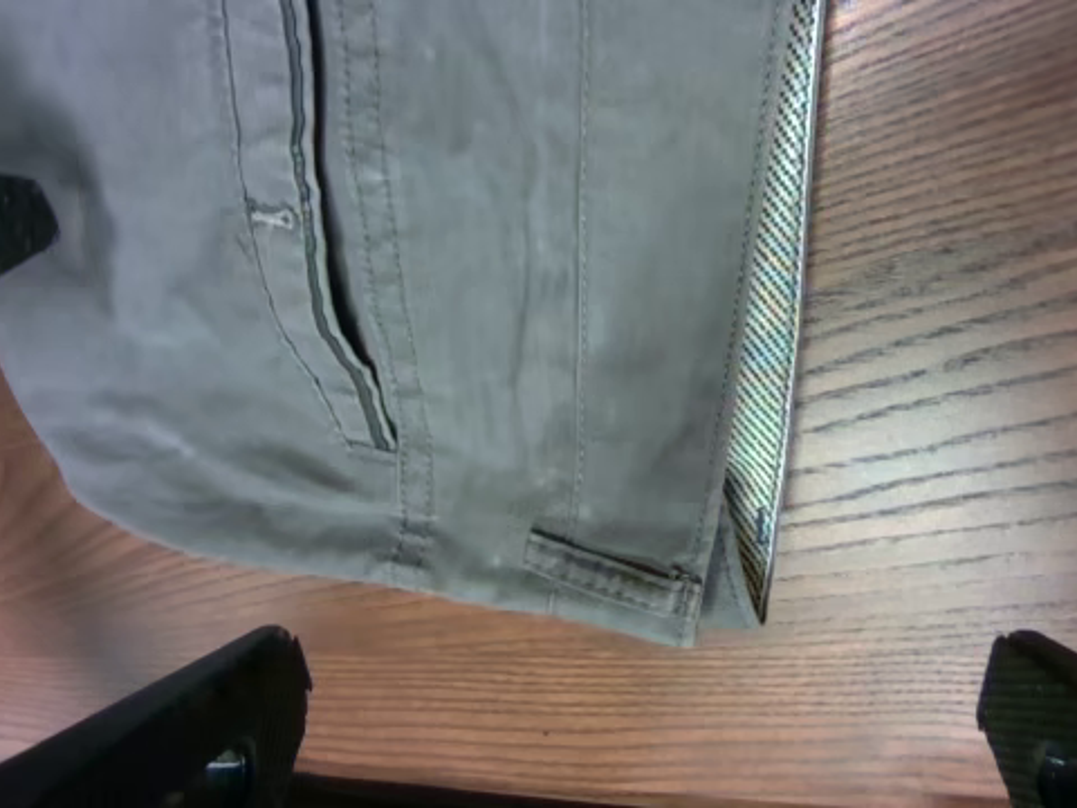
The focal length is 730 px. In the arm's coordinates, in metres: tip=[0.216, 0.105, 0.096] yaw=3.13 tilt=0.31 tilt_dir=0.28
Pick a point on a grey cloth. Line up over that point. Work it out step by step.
Grey cloth: at (463, 164)
Going straight down, the gripper lands at: (766, 349)
Offset right in the picture ≈ -0.078 m
Offset up in the picture ≈ 0.039 m
Picture right, in the arm's axes = (cos(yaw), sin(yaw)) = (cos(3.13), sin(3.13)) = (-1.000, 0.012)
Picture up, in the arm's axes = (-sin(yaw), cos(yaw)) = (-0.012, -1.000)
Move = offset right · picture right + offset up · picture up = -0.078 · (-1.000, 0.012) + 0.039 · (-0.012, -1.000) = (0.078, -0.040) m
Goal = tip + move = (0.216, 0.105) + (0.078, -0.040) = (0.294, 0.065) m
Distance to move = √(0.078² + (-0.040)²) = 0.088 m
Lined up before the move (within 0.02 m)? 0.088 ≥ 0.02, so no
